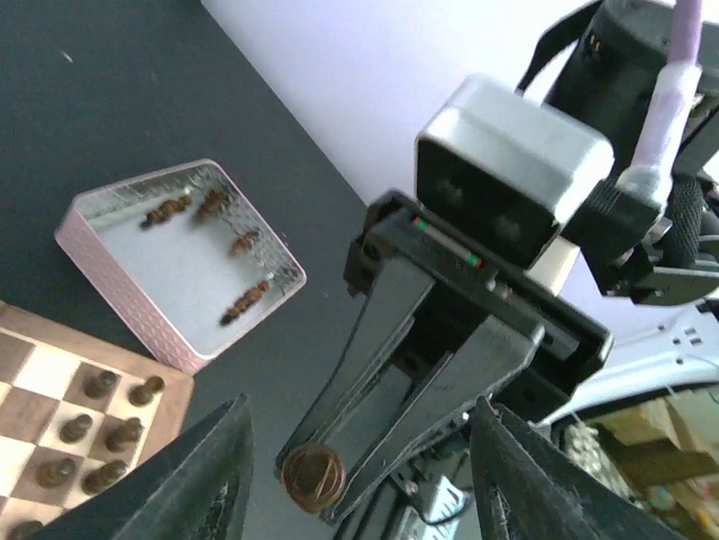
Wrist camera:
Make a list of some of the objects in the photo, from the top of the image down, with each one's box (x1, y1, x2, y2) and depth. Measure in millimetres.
1. pink storage box: [55, 160, 307, 375]; 428 mm
2. wooden chess board: [0, 302, 193, 540]; 301 mm

